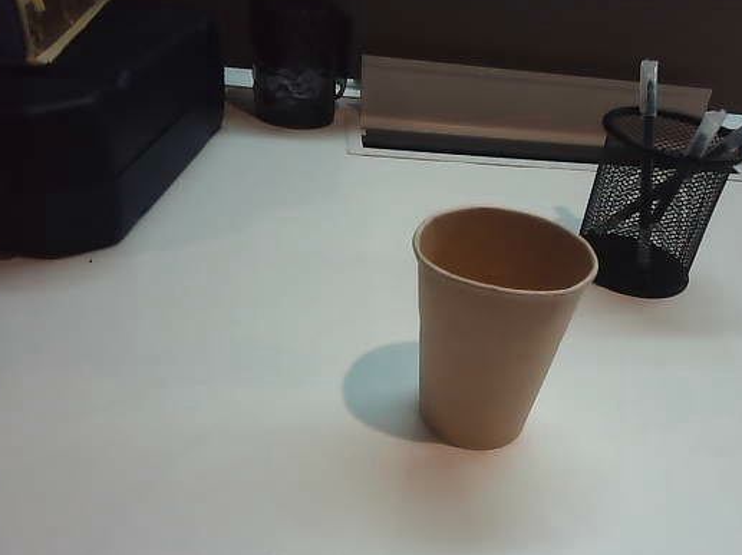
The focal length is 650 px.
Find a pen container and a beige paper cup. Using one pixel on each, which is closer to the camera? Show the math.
Pen container: at (655, 195), depth ~ 39.8 cm
Beige paper cup: at (504, 274), depth ~ 31.2 cm
Compare the depths: 31.2 < 39.8
Closer to the camera: beige paper cup
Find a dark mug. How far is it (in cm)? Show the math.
Position in the image: (297, 33)
Opposite edges: (254, 60), (345, 60)
Size in pixels = 345 - 254 = 91 px
True size ~ 8.5 cm
Distance from the camera = focal length * true size / size in pixels = 650 * 8.5 / 91 = 60.7 cm
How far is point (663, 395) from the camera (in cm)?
35.4
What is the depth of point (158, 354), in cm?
32.8
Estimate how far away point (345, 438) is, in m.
0.300
